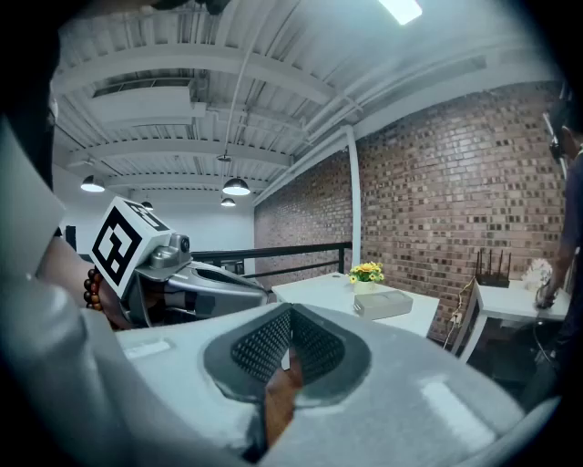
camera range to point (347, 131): 1.49 metres
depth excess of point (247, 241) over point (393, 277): 4.18 metres
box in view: yes
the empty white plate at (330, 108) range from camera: not in view
